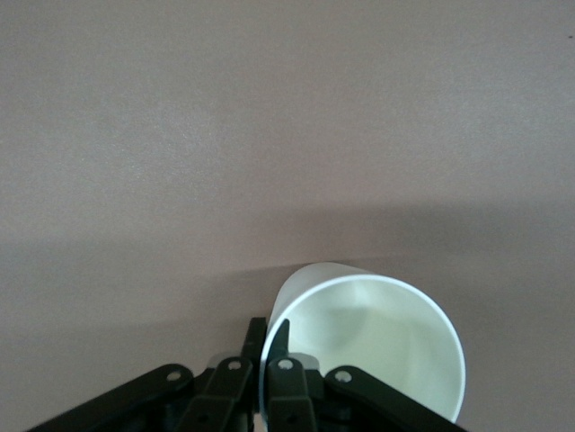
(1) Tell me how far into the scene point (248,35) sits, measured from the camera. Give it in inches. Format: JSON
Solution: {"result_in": 7.5}
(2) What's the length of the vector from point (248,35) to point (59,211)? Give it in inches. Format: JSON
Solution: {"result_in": 5.7}
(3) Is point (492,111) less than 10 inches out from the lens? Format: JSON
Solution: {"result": true}
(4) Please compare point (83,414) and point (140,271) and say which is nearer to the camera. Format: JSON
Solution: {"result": "point (83,414)"}
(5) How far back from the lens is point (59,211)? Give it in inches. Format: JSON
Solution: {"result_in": 7.7}
